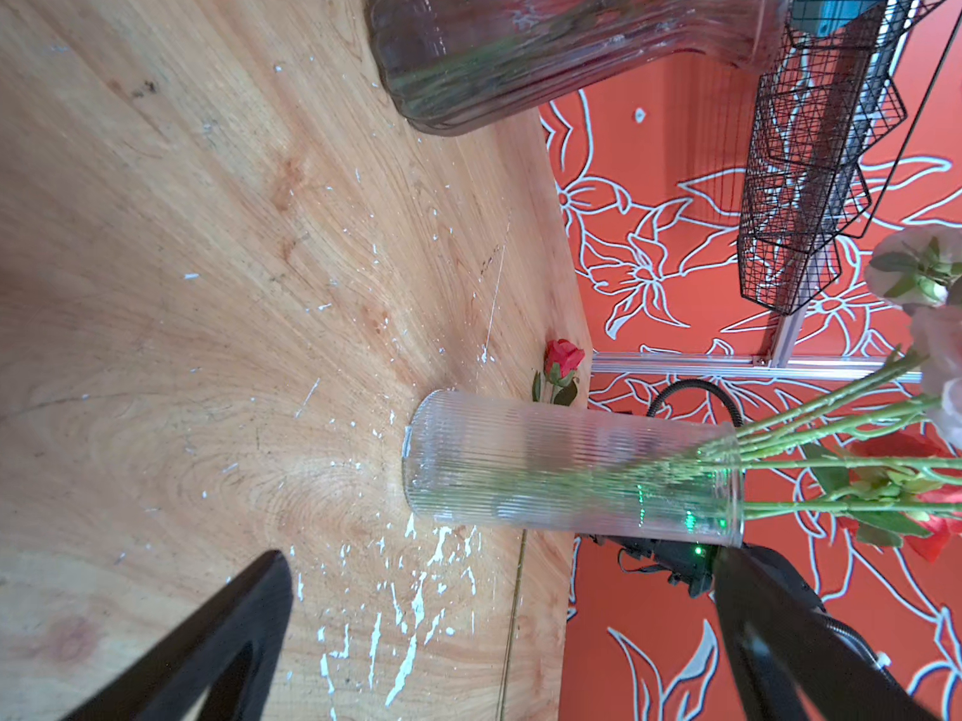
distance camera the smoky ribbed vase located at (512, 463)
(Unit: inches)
about 10.9in
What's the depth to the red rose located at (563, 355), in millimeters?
about 621mm
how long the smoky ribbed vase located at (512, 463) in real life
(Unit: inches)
about 8.1in
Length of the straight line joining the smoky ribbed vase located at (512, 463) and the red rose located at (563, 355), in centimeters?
about 35.8cm
